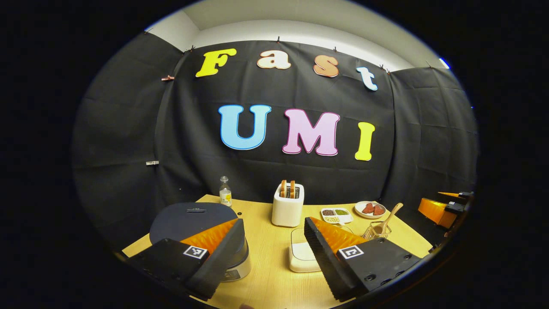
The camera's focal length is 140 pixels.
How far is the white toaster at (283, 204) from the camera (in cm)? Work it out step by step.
Actual size ~ 11.4 cm
Opposite edges: (273, 203), (302, 206)
Size in pixels = sqrt((302 - 273)**2 + (206 - 203)**2) = 29 px
Distance = focal length * actual size / size in pixels = 140 * 11.4 / 29 = 55.0 cm
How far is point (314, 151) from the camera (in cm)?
79.4
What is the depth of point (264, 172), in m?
0.80
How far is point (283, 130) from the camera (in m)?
0.79
